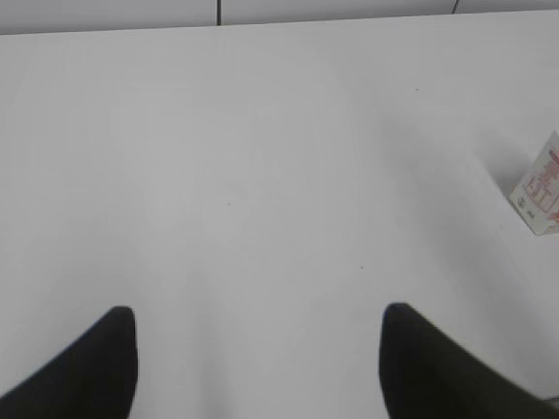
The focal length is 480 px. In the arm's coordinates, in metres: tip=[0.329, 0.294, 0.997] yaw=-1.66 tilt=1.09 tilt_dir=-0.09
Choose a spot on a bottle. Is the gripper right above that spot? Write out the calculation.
Bottle: at (543, 187)
Where the gripper would land: below the picture
Offset right in the picture ≈ 0.270 m
Offset up in the picture ≈ 0.252 m
Picture right, in the arm's axes = (cos(yaw), sin(yaw)) = (cos(-1.66), sin(-1.66)) = (-0.089, -0.996)
Picture up, in the arm's axes = (-sin(yaw), cos(yaw)) = (0.996, -0.089)
Move = offset right · picture right + offset up · picture up = 0.270 · (-0.089, -0.996) + 0.252 · (0.996, -0.089) = (0.227, -0.291) m
Goal = tip + move = (0.329, 0.294) + (0.227, -0.291) = (0.556, 0.003) m
Length of the move = √(0.227² + (-0.291)²) = 0.369 m
Lined up (within 0.02 m)? 0.369 ≥ 0.02, so no
